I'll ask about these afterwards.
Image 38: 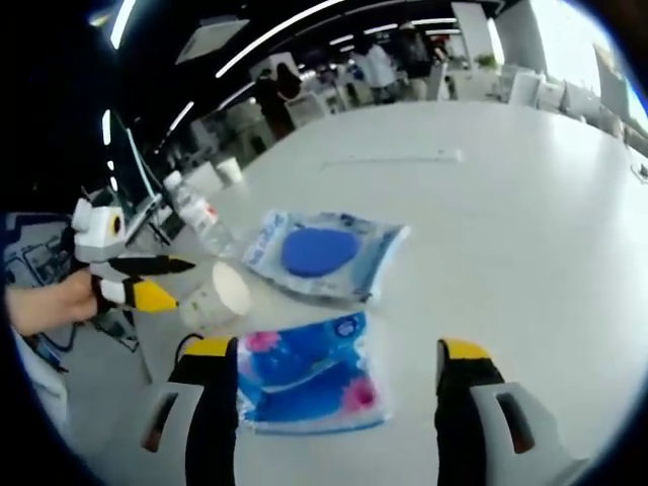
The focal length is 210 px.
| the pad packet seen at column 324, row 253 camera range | 256 millimeters |
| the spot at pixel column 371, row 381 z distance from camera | 147 millimeters |
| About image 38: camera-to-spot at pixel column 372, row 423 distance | 120 millimeters |
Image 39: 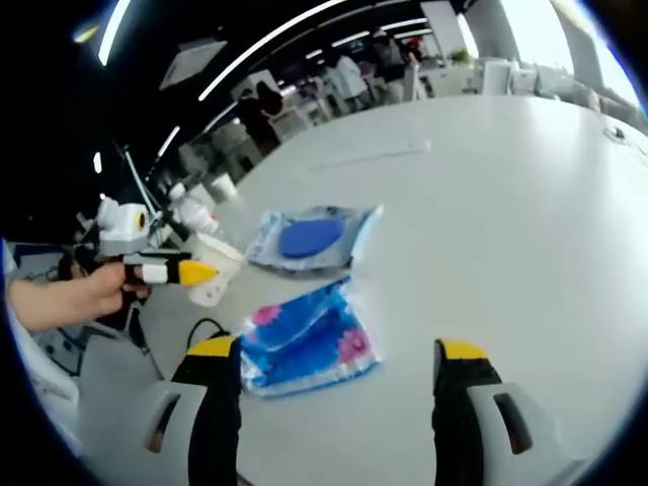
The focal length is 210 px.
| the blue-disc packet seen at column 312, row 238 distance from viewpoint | 300 millimeters |
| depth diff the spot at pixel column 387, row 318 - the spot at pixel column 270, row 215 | -187 millimeters |
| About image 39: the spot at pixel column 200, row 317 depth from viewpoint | 303 millimeters |
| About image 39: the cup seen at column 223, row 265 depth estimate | 239 millimeters |
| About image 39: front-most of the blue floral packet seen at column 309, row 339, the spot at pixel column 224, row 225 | The blue floral packet seen at column 309, row 339 |
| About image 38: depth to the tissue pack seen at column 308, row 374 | 141 millimeters |
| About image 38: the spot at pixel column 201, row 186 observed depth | 1673 millimeters |
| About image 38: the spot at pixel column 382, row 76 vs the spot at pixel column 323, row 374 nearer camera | The spot at pixel column 323, row 374 |
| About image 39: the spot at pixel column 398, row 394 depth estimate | 133 millimeters |
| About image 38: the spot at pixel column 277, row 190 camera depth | 475 millimeters |
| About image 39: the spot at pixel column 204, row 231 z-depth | 353 millimeters |
